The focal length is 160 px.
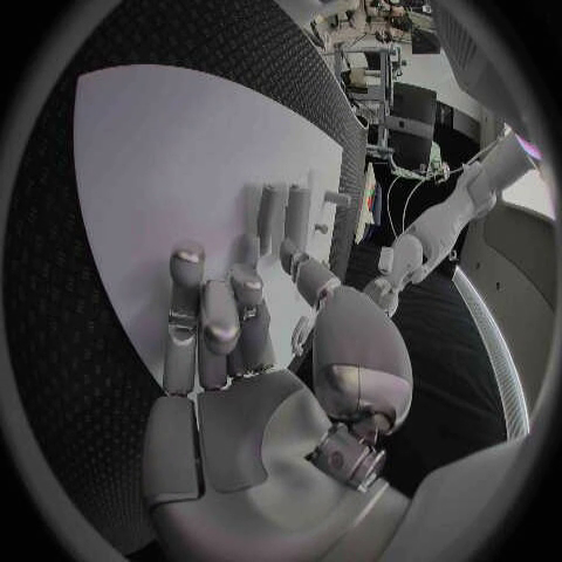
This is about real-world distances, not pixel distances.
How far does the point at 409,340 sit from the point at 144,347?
1.684 m

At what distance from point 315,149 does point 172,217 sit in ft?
0.644

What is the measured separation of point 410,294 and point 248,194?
219.7cm

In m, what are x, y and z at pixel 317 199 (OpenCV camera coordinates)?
(0.064, -0.101, 0.227)

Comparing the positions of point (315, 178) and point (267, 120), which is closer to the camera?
point (267, 120)

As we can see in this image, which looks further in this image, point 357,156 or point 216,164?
point 357,156

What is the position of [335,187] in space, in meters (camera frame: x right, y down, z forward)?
(0.119, -0.151, 0.286)

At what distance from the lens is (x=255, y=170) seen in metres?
0.122

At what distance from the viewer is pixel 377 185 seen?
145.5cm

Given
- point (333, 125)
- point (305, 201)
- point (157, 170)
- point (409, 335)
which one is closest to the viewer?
point (157, 170)

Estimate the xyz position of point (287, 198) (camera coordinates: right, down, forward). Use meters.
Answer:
(0.012, -0.074, 0.168)

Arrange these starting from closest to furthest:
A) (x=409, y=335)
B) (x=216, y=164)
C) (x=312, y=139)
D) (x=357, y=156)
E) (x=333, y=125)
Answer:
(x=216, y=164) → (x=312, y=139) → (x=333, y=125) → (x=357, y=156) → (x=409, y=335)

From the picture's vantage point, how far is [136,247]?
6.7 centimetres

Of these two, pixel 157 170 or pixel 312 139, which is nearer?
pixel 157 170

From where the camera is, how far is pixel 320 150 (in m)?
0.199

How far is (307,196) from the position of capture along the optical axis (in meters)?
0.144

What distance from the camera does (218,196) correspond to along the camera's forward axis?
0.102m

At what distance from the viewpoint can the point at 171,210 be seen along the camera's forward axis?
3.10 inches

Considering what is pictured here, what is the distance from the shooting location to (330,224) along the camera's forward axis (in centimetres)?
31.7

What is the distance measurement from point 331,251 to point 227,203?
0.324 m

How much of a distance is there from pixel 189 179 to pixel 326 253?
0.305 metres

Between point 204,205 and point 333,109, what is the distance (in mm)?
270

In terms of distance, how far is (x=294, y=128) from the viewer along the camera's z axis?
0.142 m
